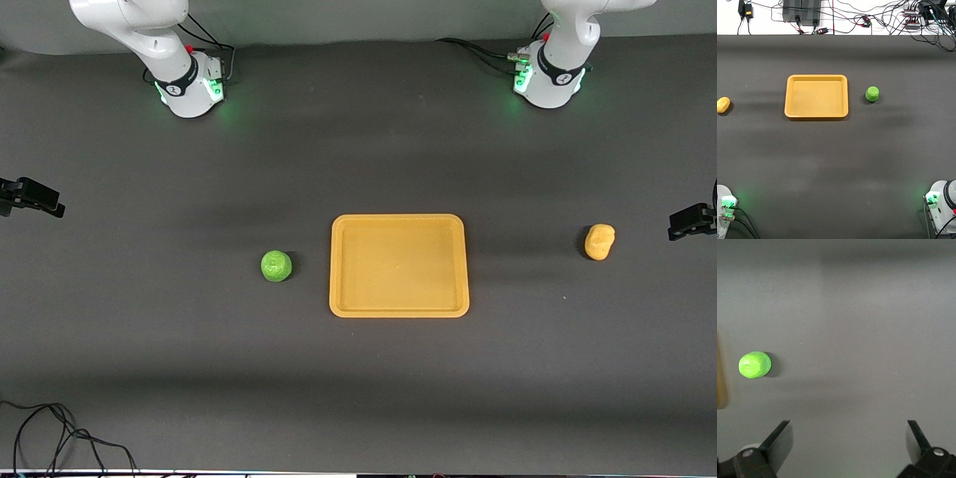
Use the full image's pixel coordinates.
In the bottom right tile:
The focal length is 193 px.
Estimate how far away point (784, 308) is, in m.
0.547
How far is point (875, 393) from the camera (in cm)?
59.1
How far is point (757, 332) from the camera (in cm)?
56.3
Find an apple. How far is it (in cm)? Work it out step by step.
Position in the image: (755, 364)
Edges: (755, 351), (755, 378)
Apparent size = 378 - 351 = 27 px
Physical size: about 7.4 cm
Depth = focal length * physical size / apparent size = 193 * 7.4 / 27 = 52.9 cm
